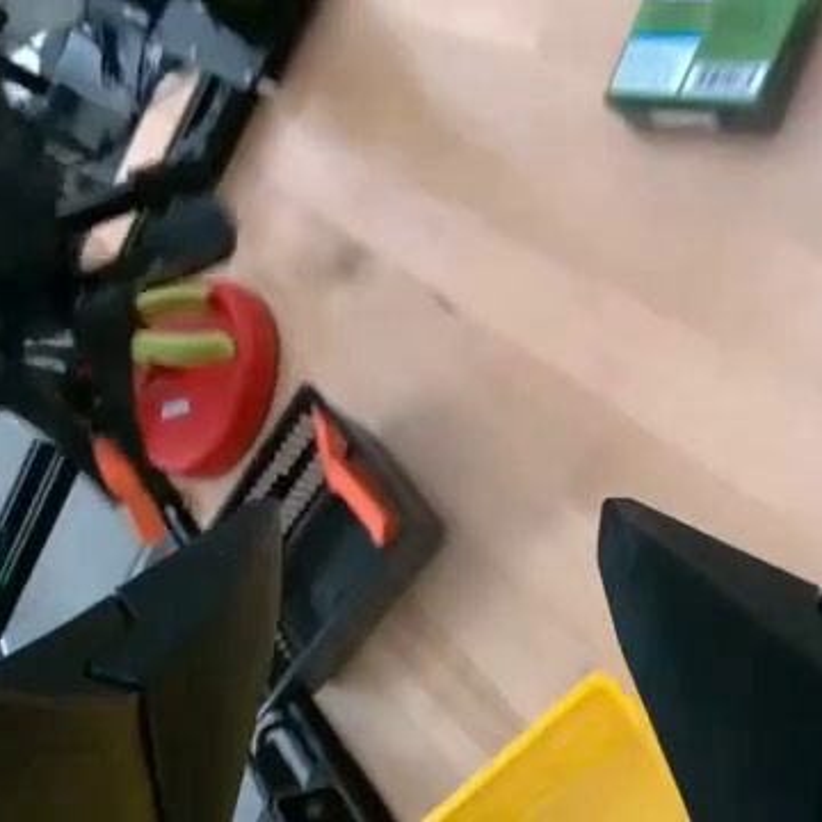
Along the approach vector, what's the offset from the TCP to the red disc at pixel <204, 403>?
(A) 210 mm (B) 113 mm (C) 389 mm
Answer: C
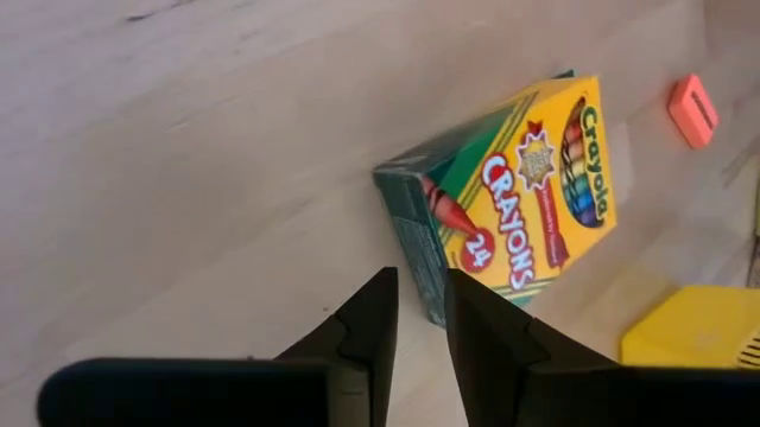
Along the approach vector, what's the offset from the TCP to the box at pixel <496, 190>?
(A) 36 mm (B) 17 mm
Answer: A
